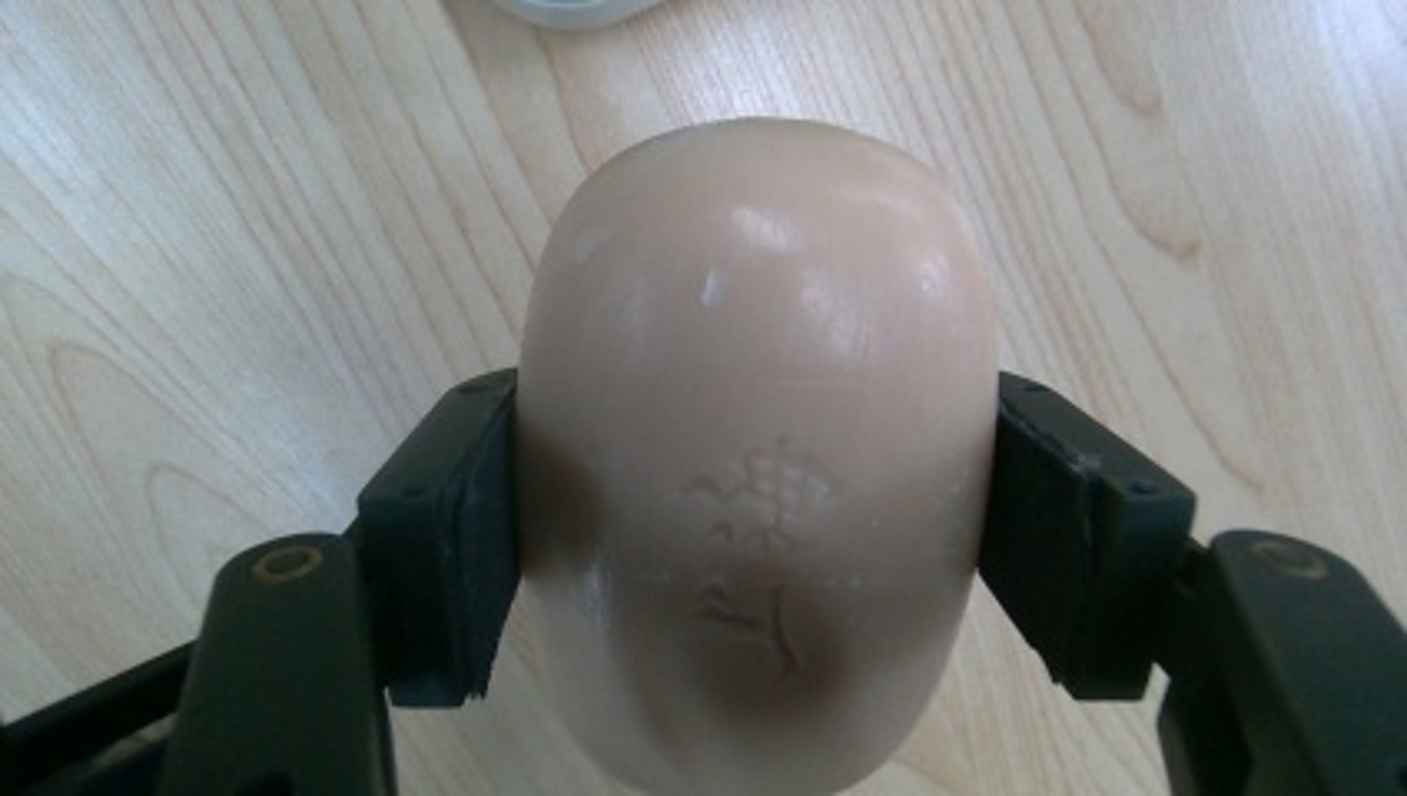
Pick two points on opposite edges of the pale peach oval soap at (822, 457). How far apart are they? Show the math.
Actual span ≈ 5.5 cm
Edges: (519, 457), (987, 457)
Apparent span = 987 − 519 = 468 px
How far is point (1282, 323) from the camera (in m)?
0.168
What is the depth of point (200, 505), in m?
0.155
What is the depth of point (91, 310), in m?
0.143
